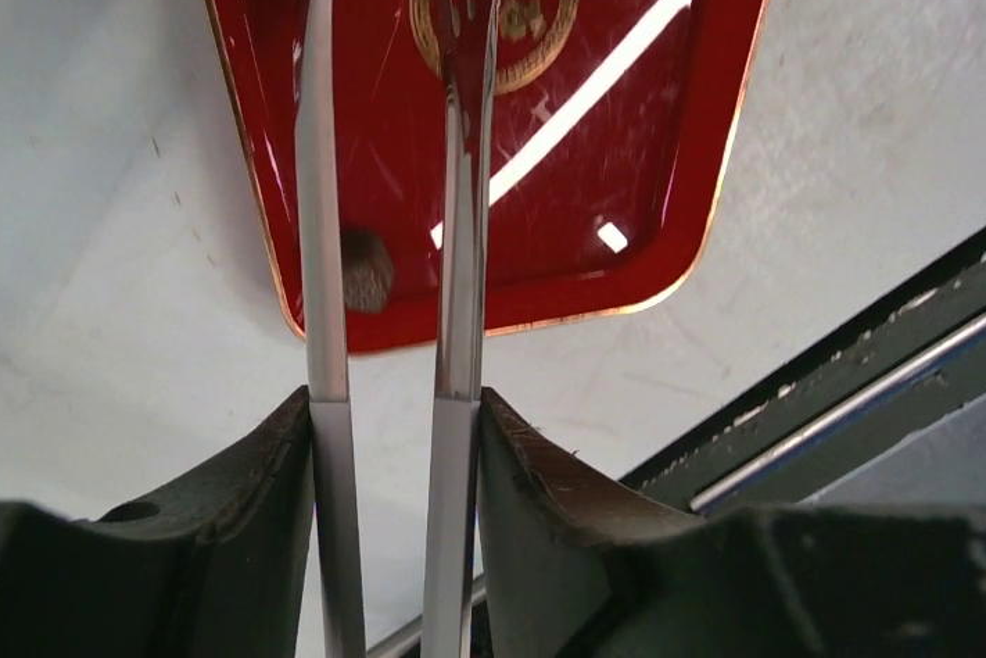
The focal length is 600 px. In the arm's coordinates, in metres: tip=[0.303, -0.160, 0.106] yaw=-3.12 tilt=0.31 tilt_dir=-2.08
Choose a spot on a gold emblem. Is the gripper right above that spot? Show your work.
Gold emblem: at (534, 34)
Going straight down, the gripper lands at: (396, 397)
Offset right in the image ~ 0.061 m
Offset up in the image ~ 0.067 m
Image right, in the arm's axes = (cos(yaw), sin(yaw)) = (cos(-3.12), sin(-3.12)) = (-1.000, -0.022)
Image up, in the arm's axes = (-sin(yaw), cos(yaw)) = (0.022, -1.000)
Move = offset right * image right + offset up * image up = 0.061 * (-1.000, -0.022) + 0.067 * (0.022, -1.000) = (-0.060, -0.068) m
New position = tip + move = (0.303, -0.160) + (-0.060, -0.068) = (0.243, -0.228) m
Distance to move = sqrt((-0.060)**2 + (-0.068)**2) = 0.091 m
Lined up (within 0.02 m)? 0.091 >= 0.02, so no
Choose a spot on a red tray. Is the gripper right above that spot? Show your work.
Red tray: at (624, 61)
Going straight down, the gripper lands at: (396, 397)
Offset right in the image ~ 0.096 m
Offset up in the image ~ 0.057 m
Image right, in the arm's axes = (cos(yaw), sin(yaw)) = (cos(-3.12), sin(-3.12)) = (-1.000, -0.022)
Image up, in the arm's axes = (-sin(yaw), cos(yaw)) = (0.022, -1.000)
Move = offset right * image right + offset up * image up = 0.096 * (-1.000, -0.022) + 0.057 * (0.022, -1.000) = (-0.095, -0.059) m
New position = tip + move = (0.303, -0.160) + (-0.095, -0.059) = (0.208, -0.219) m
Distance to move = sqrt((-0.095)**2 + (-0.059)**2) = 0.112 m
Lined up (within 0.02 m)? 0.112 >= 0.02, so no
